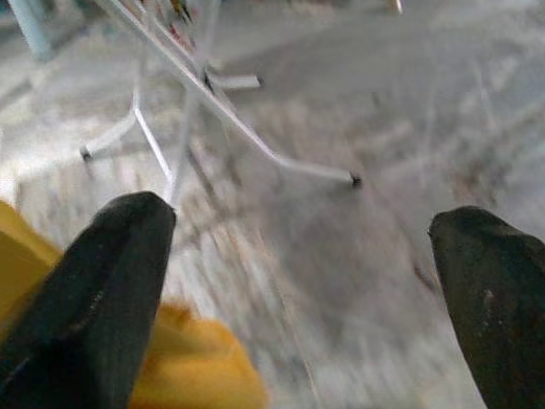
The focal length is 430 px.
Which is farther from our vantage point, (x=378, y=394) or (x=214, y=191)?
(x=214, y=191)

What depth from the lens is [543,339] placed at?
6.1 cm

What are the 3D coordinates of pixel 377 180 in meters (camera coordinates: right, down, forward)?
(0.256, -0.058, 1.035)

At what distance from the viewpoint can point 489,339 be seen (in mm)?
75

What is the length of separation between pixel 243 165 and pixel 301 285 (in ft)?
1.279

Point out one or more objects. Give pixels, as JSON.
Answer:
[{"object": "yellow knit", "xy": [186, 386]}]

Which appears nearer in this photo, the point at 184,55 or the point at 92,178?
the point at 184,55

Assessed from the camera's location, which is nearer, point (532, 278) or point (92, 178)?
point (532, 278)

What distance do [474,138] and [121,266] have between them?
45.82 inches

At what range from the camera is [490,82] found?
122.4 cm

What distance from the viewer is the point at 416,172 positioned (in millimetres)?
1035

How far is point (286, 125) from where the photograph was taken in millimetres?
1213

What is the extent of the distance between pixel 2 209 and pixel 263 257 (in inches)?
31.19

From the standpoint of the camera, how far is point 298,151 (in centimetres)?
113.6

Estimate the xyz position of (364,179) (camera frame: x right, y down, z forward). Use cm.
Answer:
(22.6, -6.1, 104.2)

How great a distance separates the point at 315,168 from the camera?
0.994 metres

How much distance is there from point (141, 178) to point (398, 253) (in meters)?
0.690

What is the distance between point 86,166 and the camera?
1.207m
